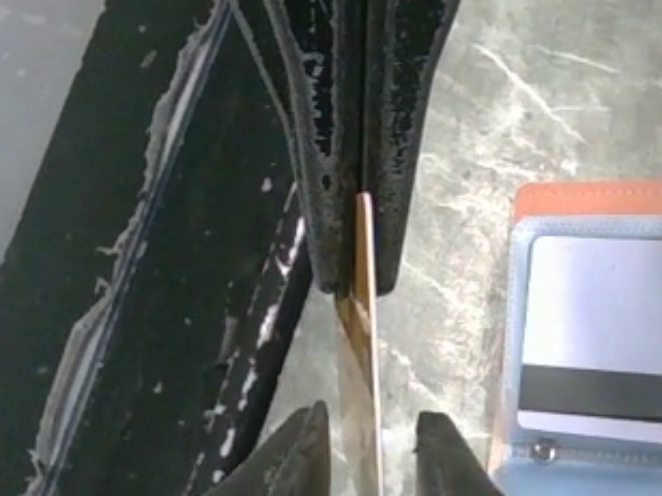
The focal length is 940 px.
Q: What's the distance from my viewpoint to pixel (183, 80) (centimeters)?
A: Around 35.2 centimeters.
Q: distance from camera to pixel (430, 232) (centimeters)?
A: Around 29.7 centimeters.
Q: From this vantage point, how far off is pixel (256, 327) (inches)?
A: Around 12.2 inches.
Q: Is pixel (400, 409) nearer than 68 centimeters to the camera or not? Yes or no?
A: Yes.
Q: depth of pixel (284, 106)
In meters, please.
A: Around 0.155 meters.
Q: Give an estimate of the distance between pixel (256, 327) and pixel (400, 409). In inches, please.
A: Around 2.3 inches.
